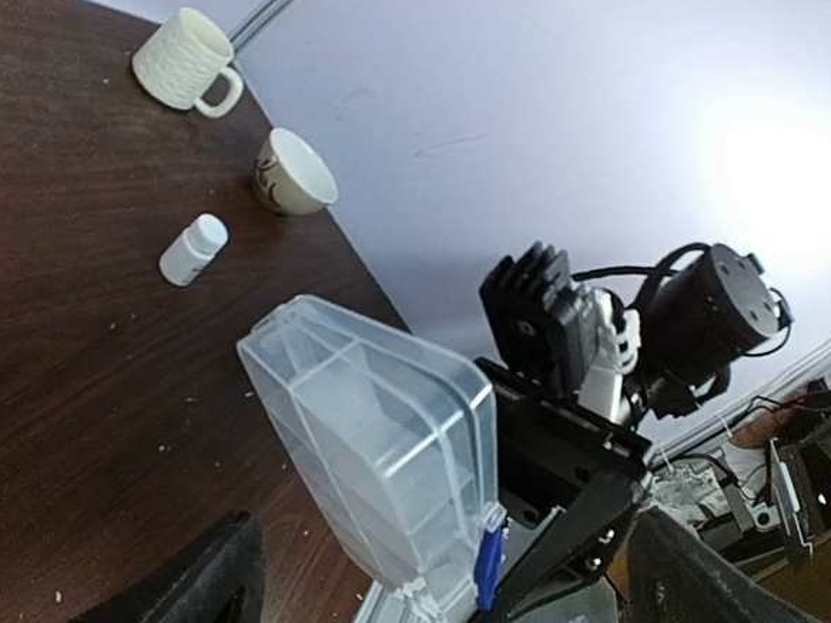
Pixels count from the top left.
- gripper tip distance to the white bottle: 31.6 cm
